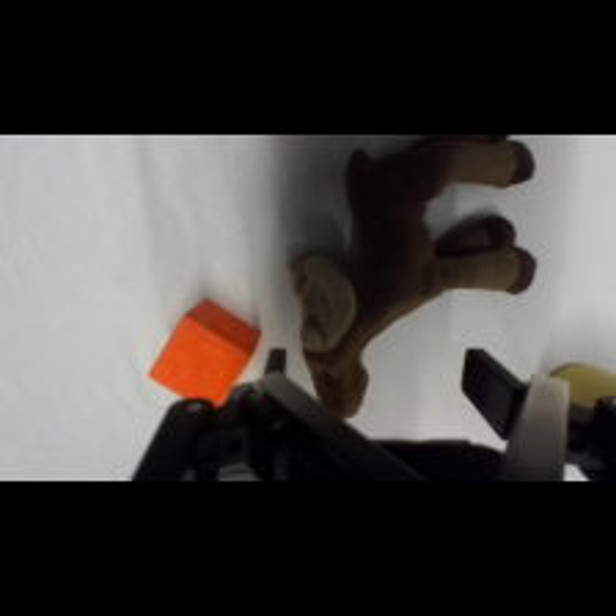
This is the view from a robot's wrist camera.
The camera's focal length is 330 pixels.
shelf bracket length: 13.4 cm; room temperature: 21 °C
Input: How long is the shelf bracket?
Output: 13.4 cm
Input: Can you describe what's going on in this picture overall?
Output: A brown plush animal with tan and dark brown feet lies on a white surface, with a bright orange block beside it. Black gripper fingers reach in from the bottom edge, and part of a yellowish object shows at the right. Black bands fill the top and bottom of the image.
Input: Check which of the spot at x=452, y=226 and the deer at x=405, y=254 is farther from the camera.
Output: the spot at x=452, y=226
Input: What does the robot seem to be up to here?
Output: Possibly reaching to pick up a toy
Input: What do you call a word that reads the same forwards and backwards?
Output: A word that reads the same in both directions is called a palindrome.
Input: Does the spot at x=114, y=295 appear closer to the camera than the cube at x=204, y=353 in this picture? Yes or no?
Output: no
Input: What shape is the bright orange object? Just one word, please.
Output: Cube
